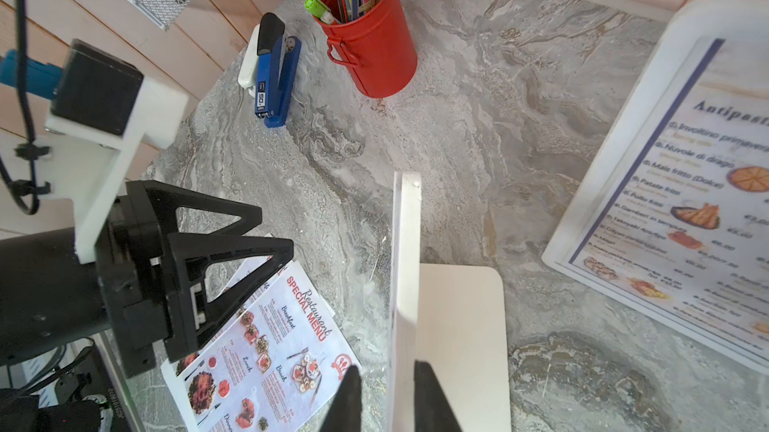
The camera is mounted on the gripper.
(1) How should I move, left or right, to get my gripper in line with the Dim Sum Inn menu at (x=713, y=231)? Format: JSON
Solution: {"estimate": "right"}
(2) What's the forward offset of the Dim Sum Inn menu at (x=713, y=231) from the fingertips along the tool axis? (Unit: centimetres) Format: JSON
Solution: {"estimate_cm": 9.3}
